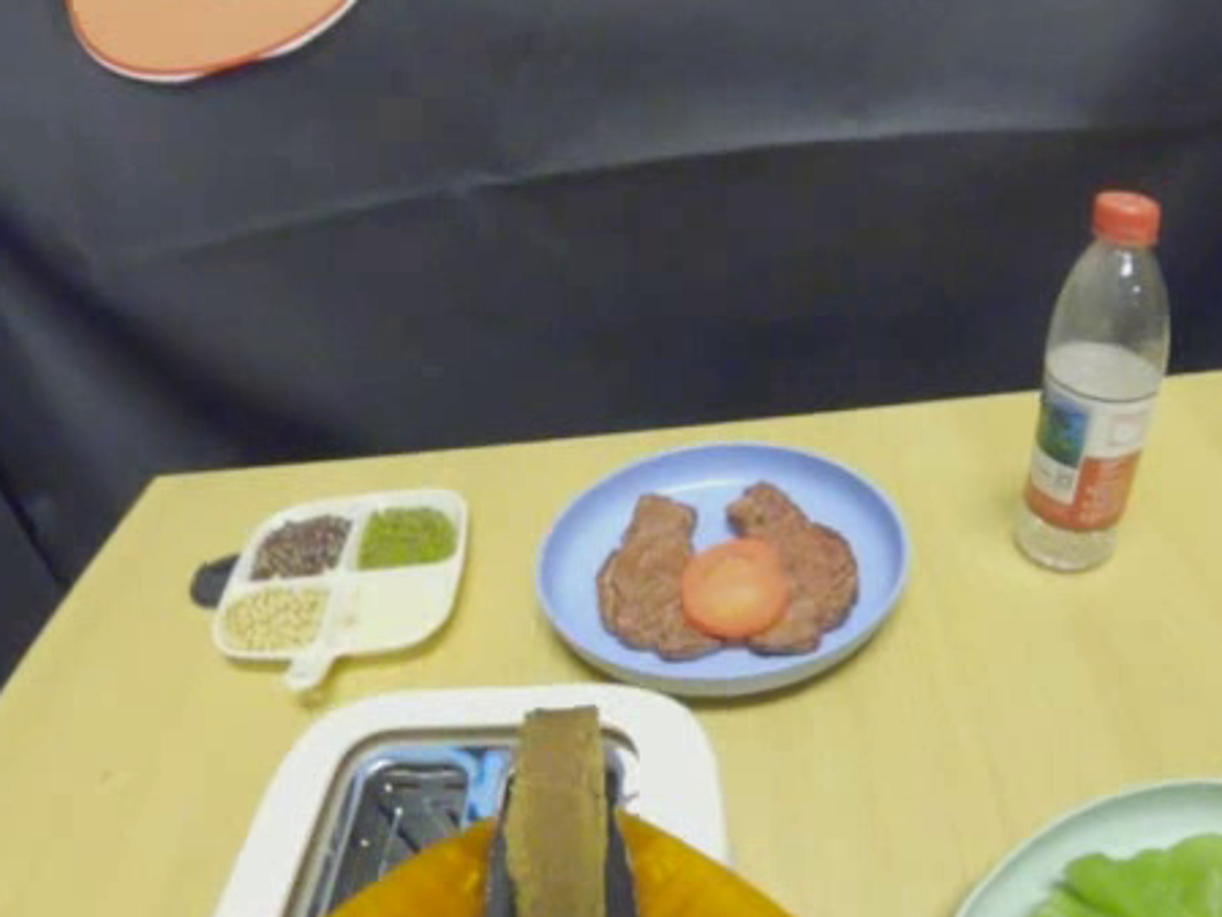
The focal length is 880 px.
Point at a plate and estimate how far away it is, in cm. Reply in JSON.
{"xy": [703, 474], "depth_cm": 56.6}
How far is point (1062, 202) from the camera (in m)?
0.658
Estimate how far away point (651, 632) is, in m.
0.450
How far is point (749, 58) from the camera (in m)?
0.624
